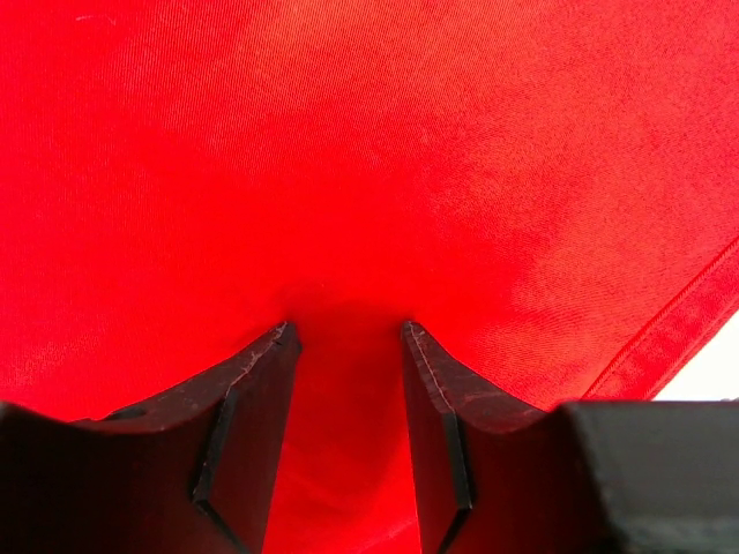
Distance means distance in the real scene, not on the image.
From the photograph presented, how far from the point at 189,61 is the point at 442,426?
10.7 centimetres

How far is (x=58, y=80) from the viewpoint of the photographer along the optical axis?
0.375 ft

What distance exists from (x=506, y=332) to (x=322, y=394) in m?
0.070

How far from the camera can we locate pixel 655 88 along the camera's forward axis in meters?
0.135

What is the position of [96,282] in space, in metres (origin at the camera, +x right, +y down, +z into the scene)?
(-0.081, 0.000, 0.137)

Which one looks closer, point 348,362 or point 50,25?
point 50,25

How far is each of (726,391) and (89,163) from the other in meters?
0.245

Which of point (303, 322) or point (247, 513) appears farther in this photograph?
point (303, 322)

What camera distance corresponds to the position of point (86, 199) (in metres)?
0.127

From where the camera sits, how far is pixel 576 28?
0.125 meters

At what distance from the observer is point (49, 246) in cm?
13.1

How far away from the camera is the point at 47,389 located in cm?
15.0

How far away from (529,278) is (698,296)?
0.067 metres

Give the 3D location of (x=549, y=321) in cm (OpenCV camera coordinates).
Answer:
(6.8, 1.4, 16.3)

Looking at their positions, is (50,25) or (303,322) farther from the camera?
(303,322)

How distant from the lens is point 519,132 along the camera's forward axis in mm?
135

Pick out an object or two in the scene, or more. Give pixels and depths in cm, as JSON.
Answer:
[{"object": "red cloth", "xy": [370, 151], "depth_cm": 13.1}]

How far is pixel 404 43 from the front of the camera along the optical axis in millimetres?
121
